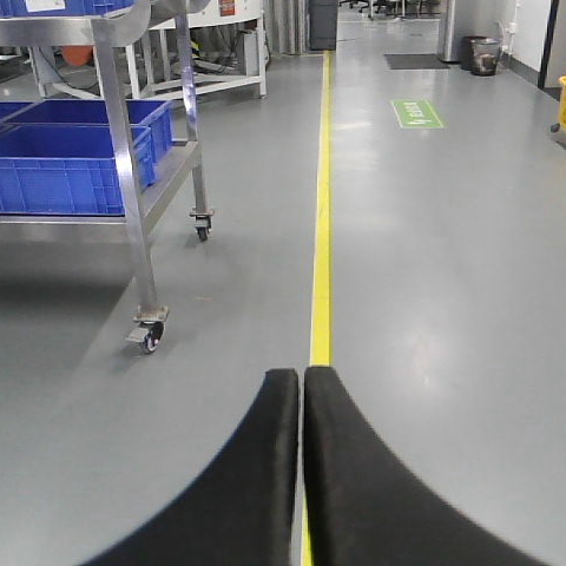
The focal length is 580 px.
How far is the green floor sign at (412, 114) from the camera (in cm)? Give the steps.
True span ≈ 26.8 cm
Edges: (396, 114), (436, 114)
Apparent span = 436 − 396 = 40 px
Distance from the camera = focal length × true span / apparent span = 580 × 26.8 / 40 = 388.6 cm
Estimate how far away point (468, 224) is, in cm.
241.9
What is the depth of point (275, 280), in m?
2.05
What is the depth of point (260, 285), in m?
2.01
